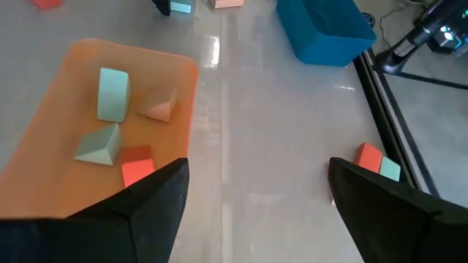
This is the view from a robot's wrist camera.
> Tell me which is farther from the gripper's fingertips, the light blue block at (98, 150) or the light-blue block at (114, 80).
The light-blue block.
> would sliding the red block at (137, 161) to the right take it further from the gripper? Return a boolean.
False
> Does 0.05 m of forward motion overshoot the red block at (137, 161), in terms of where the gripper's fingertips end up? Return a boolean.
False
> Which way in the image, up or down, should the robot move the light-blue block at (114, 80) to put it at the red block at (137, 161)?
Down.
